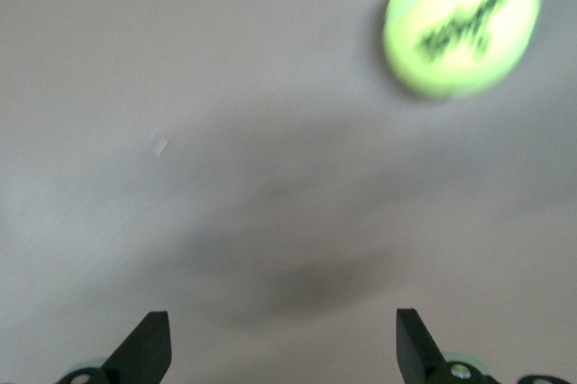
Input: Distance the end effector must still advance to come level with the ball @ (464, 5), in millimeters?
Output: 10mm.
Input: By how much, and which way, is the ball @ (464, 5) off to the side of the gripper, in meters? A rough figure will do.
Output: 0.08m to the right.
